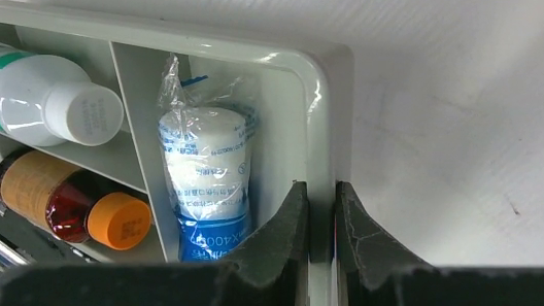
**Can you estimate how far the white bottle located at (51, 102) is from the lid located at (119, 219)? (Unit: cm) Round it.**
7 cm

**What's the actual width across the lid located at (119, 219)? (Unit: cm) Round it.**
3 cm

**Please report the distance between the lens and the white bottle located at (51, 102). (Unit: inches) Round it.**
7 in

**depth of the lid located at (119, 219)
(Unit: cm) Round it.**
21 cm

